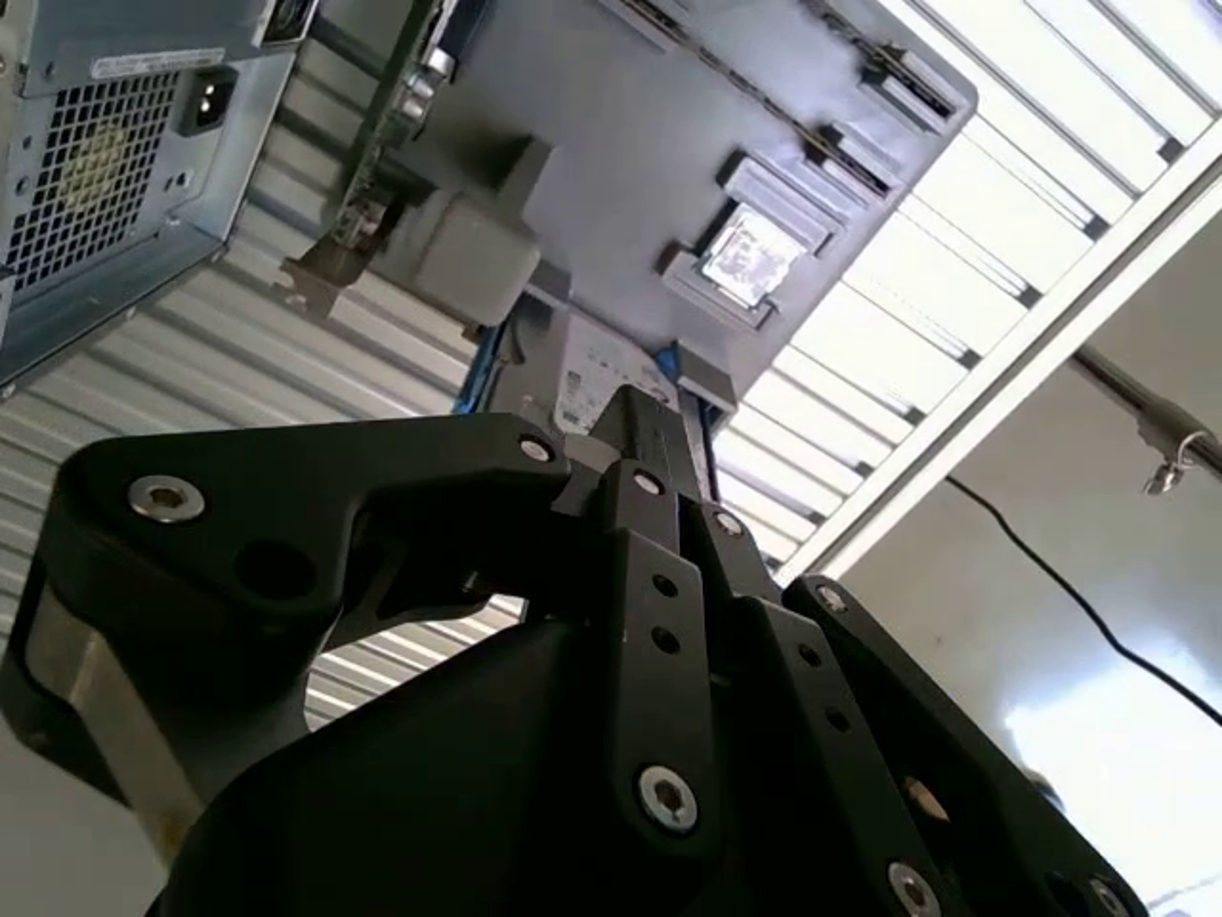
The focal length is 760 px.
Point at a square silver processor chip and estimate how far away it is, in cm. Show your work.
Pixel: (753, 253)
Endpoints: (726, 291), (774, 225)
Size in the image = √((774 - 726)² + (291 - 225)²) = 82 px
Physical size ≈ 3.5 cm
Depth = focal length × physical size / size in the image = 760 × 3.5 / 82 = 32.4 cm
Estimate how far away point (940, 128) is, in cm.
29.8
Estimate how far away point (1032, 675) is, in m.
1.704
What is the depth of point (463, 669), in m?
0.075
